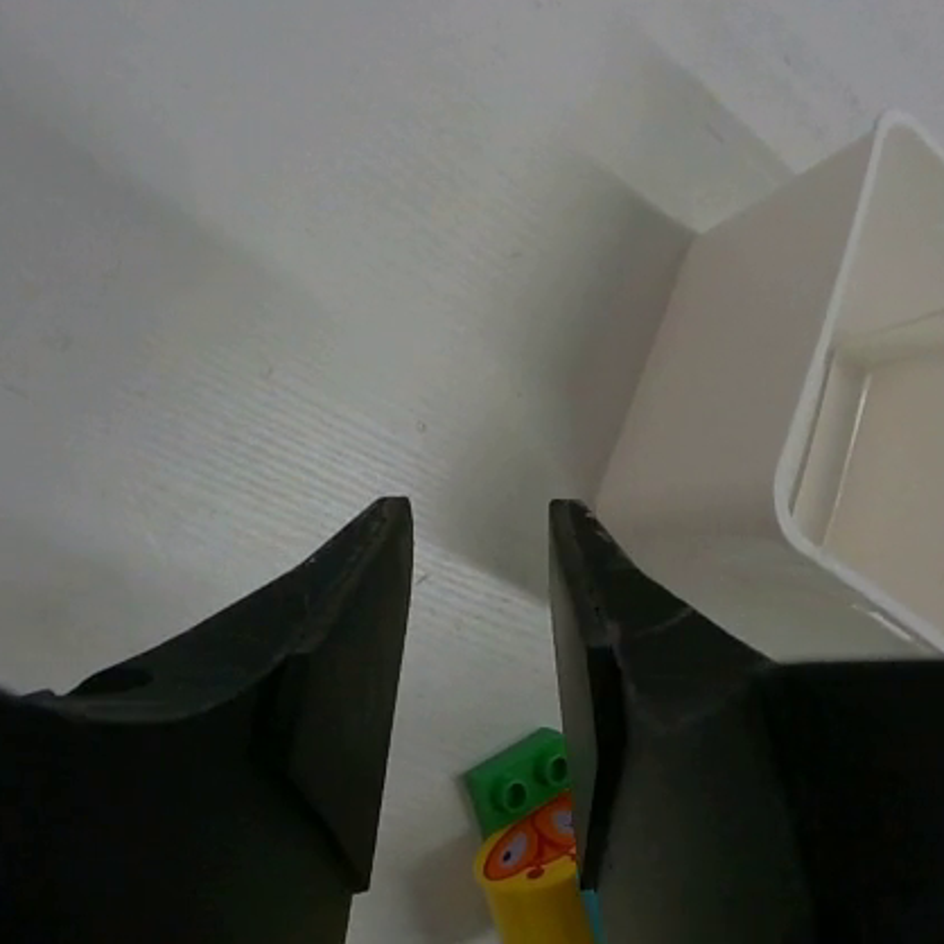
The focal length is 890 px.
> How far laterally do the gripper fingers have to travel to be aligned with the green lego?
right: 0.003 m
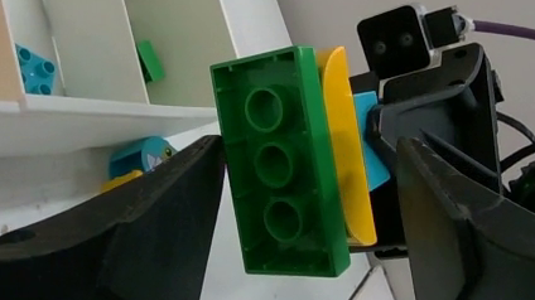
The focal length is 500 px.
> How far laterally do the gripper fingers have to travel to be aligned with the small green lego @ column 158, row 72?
left: 0.130 m
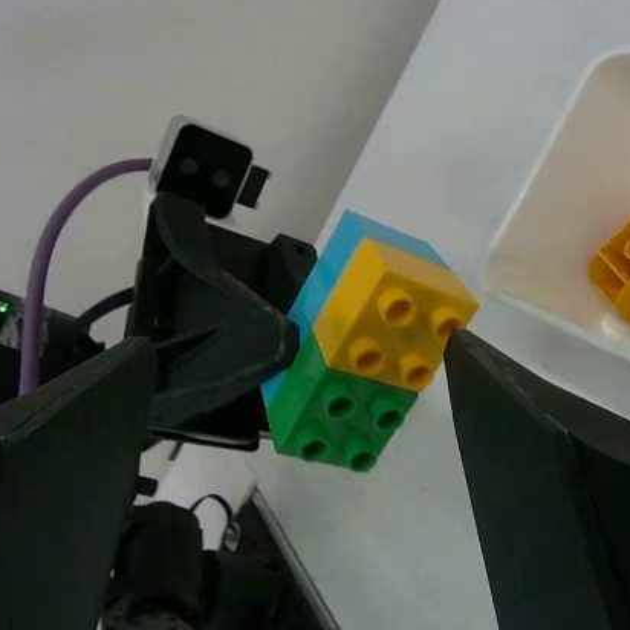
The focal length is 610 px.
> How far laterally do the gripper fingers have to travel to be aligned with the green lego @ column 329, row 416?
right: 0.008 m
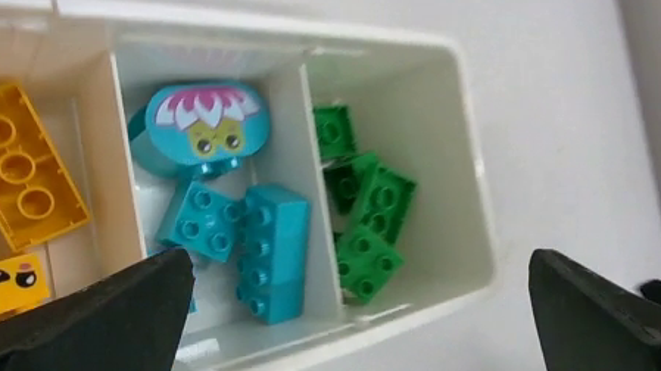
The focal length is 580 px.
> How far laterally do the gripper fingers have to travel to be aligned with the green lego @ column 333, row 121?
left: 0.028 m
